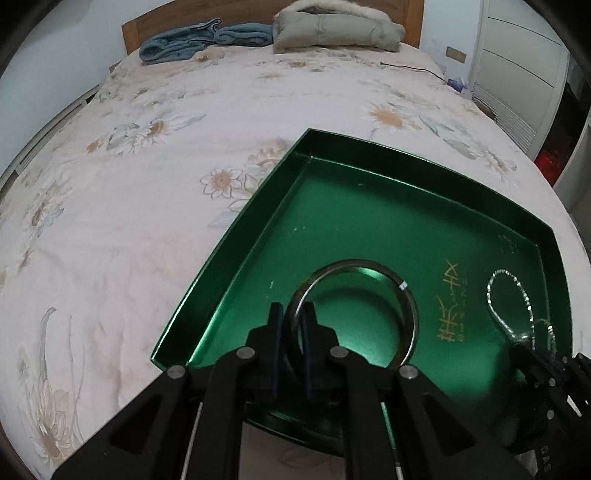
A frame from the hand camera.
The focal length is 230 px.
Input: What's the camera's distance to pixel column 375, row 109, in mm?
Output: 289 mm
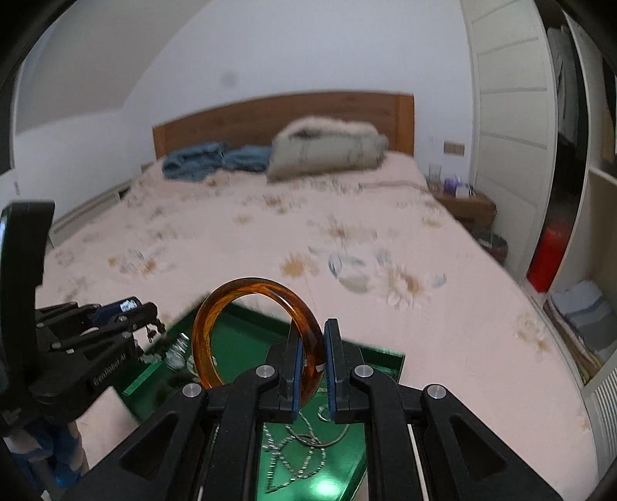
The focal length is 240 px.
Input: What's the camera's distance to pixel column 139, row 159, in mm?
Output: 1503 mm
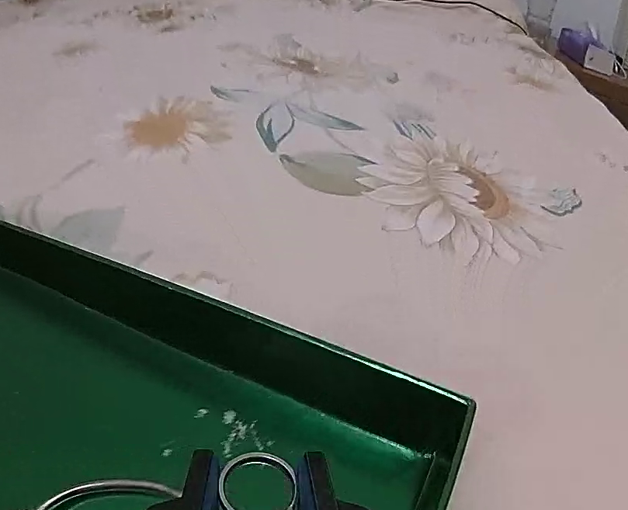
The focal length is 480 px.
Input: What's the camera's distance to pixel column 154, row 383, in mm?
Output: 160 mm
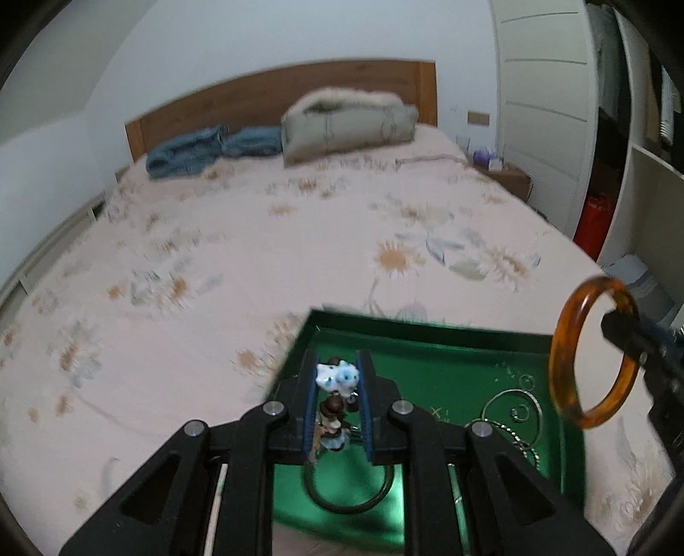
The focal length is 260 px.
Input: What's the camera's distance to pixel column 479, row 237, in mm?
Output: 437 mm
